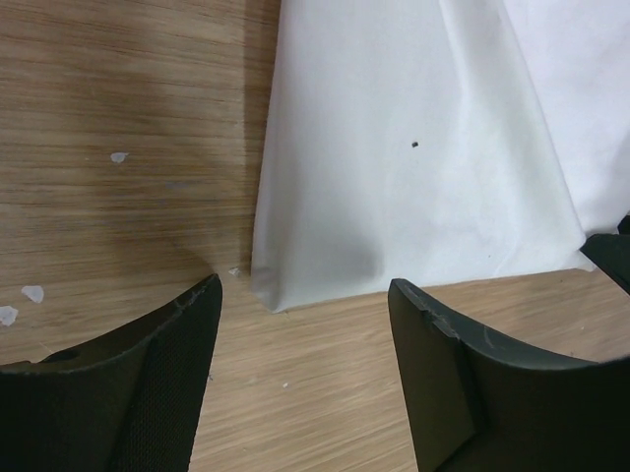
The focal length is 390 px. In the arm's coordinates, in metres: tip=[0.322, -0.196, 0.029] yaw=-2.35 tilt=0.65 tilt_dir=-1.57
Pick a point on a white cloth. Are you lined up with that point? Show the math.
White cloth: pixel (431, 132)
Where the gripper would land if lowered vertically: (307, 285)
Gap right in the image ≈ 0.052 m
Gap up in the image ≈ 0.054 m
Image right, in the arm's axes = (cos(yaw), sin(yaw)) = (cos(-2.35), sin(-2.35)) = (-0.703, -0.711)
Image up, in the arm's axes = (-sin(yaw), cos(yaw)) = (0.711, -0.703)
Move = gap right * image right + gap up * image up = 0.052 * (-0.703, -0.711) + 0.054 * (0.711, -0.703) = (0.002, -0.075) m
Goal = tip + move = (0.322, -0.196) + (0.002, -0.075) = (0.324, -0.271) m
Length of the move = sqrt(0.002^2 + (-0.075)^2) = 0.075 m
Lined up (within 0.02 m)? 0.075 >= 0.02, so no
